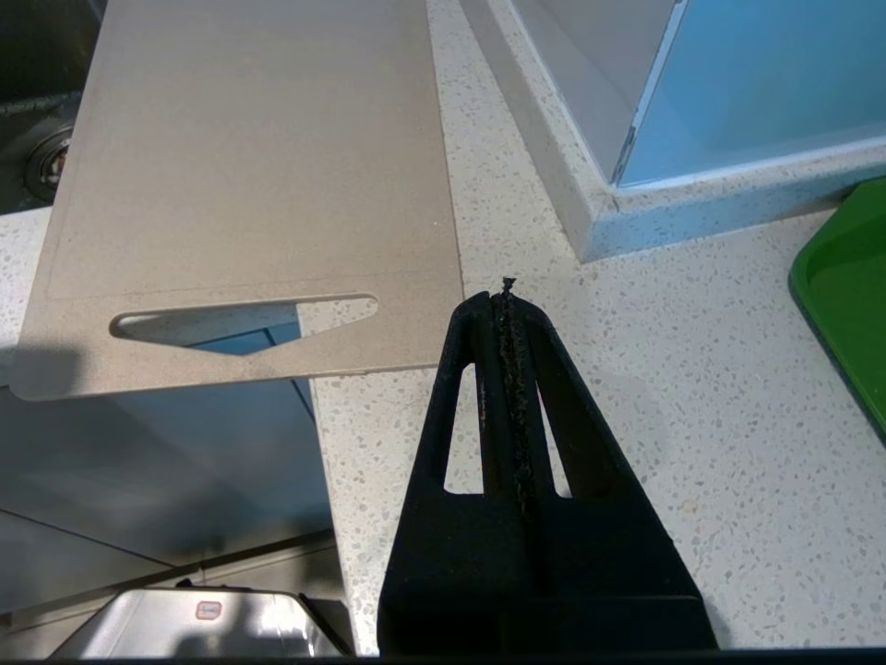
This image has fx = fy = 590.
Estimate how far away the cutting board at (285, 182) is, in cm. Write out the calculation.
Real size: about 24.7 cm
Edges: (57, 202), (446, 169)
Apparent size = sqrt((446 - 57)^2 + (202 - 169)^2) = 390 px
Depth = focal length * real size / apparent size = 590 * 24.7 / 390 = 37.4 cm
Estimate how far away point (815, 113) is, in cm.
30.9
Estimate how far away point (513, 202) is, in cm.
37.5
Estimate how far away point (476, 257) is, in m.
0.355
